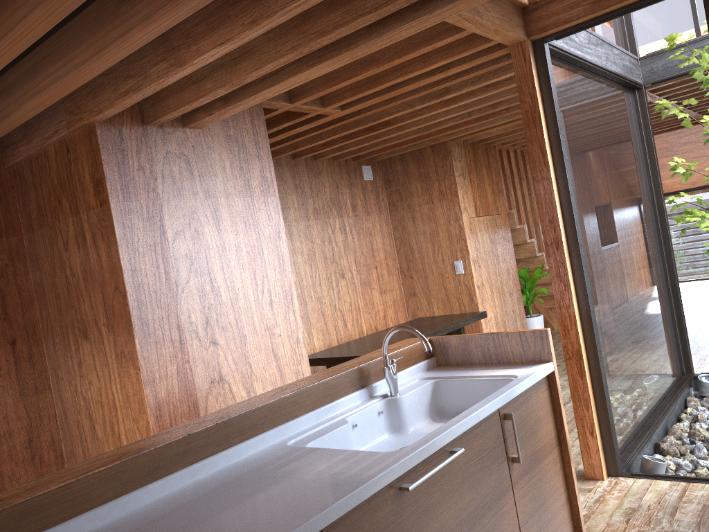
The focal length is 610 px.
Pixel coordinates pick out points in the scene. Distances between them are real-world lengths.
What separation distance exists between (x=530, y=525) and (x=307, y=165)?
12.8ft

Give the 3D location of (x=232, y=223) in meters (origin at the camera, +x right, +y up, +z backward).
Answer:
(-0.66, 0.23, -3.06)

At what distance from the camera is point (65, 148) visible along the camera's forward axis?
2.73 meters

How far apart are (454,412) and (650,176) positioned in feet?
10.4

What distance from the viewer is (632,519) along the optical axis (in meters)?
2.70

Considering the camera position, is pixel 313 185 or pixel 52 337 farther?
pixel 313 185

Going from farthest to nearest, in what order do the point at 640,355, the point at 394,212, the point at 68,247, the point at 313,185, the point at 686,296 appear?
the point at 686,296 → the point at 394,212 → the point at 313,185 → the point at 640,355 → the point at 68,247

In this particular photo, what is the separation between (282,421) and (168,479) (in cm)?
45

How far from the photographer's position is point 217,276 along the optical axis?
116 inches

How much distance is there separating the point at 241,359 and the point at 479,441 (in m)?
1.41

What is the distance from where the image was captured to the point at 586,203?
11.6 feet

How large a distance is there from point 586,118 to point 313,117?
1.71 m

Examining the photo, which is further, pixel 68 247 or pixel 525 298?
pixel 525 298

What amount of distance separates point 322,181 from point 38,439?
3.27 metres

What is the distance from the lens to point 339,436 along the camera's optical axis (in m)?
2.06

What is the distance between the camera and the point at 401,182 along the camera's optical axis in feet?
20.2

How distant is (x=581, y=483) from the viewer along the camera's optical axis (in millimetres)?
3180

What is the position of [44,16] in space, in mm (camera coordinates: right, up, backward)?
(-831, 655, -1594)

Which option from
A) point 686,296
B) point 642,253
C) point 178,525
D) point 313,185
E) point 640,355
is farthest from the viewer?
point 686,296

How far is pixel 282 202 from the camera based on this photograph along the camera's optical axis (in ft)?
16.8

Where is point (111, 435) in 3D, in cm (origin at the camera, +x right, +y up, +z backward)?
(-115, -75, -279)

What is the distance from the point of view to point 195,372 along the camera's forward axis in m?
2.78

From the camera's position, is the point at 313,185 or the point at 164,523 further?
the point at 313,185
